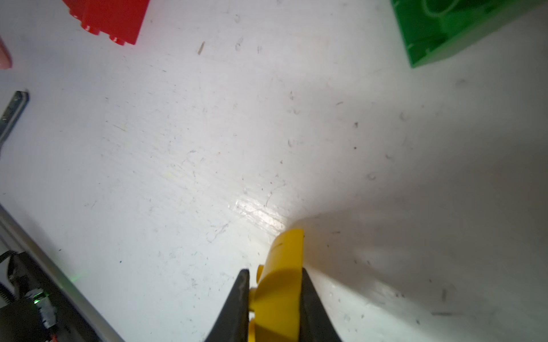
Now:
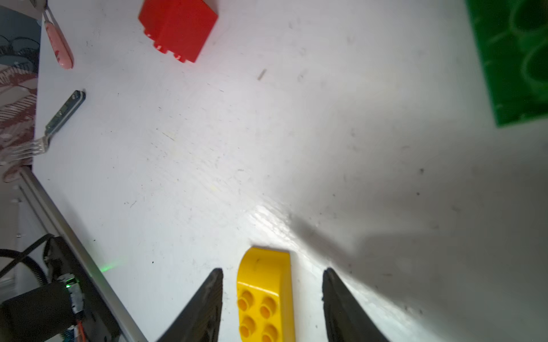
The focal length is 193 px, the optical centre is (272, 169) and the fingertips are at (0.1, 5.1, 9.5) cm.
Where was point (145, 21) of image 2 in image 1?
[68, 2]
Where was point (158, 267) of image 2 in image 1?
[126, 265]
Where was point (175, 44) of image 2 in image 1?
[108, 24]
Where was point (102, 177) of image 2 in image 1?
[58, 182]
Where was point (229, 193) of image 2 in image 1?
[184, 177]
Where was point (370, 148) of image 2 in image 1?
[308, 109]
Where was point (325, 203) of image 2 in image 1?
[274, 172]
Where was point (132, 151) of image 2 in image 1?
[85, 149]
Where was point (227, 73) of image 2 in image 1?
[168, 51]
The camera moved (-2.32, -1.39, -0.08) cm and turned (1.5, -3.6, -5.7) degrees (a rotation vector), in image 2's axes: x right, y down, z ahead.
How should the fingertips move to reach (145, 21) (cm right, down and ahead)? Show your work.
Match in image 1: (68, 2)
Lens distortion: small
With the camera's turn undone = (68, 2) rotated by (-1.5, 3.6, 5.7) degrees = (112, 3)
Parallax in x = 112 − 145 = -33 px
Pixels from centre = 112 − 272 = -160 px
Depth = (focal length × move right − pixels from centre × move ahead) / parallax = (193 × (-2.32) − (-160) × (-0.08)) / (-33) = (-447.76 − 12.8) / (-33) = -460.56 / (-33) = 14.0 cm
Right of the camera ≈ -9.3 cm
Down from the camera ≈ -10.0 cm
Offset = (right, down, depth) − fingertips = (-9.3, -10.0, 14.0) − (0.1, 5.1, 9.5) = (-9.4, -15.1, 4.5) cm
Between the fingers? no
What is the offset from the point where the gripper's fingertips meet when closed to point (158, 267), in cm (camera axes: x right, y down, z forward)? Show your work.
Match in image 1: (126, 265)
Lens distortion: small
With the camera's turn undone = (126, 265) rotated by (-1.5, 3.6, 5.7) degrees = (134, 253)
Parallax in x = 134 − 158 = -24 px
Pixels from centre = 134 − 272 = -138 px
Depth = (focal length × move right − pixels from centre × move ahead) / parallax = (193 × (-2.32) − (-138) × (-0.08)) / (-24) = (-447.76 − 11.04) / (-24) = -458.8 / (-24) = 19.1 cm
Right of the camera ≈ -11.4 cm
Down from the camera ≈ 9.1 cm
Offset = (right, down, depth) − fingertips = (-11.4, 9.1, 19.1) − (0.1, 5.1, 9.5) = (-11.5, 4.0, 9.6) cm
Between the fingers? no
